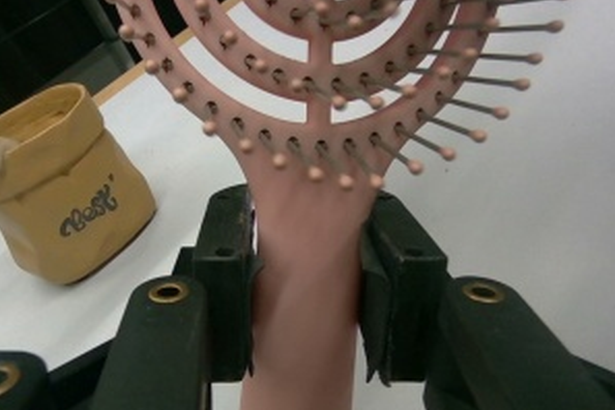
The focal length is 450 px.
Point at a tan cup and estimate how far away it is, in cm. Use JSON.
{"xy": [69, 203], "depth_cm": 22.1}
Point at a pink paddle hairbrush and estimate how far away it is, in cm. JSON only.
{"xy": [315, 162], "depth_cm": 9.1}
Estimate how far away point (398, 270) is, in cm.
7.9
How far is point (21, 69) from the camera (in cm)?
157.6
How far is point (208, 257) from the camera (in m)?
0.080
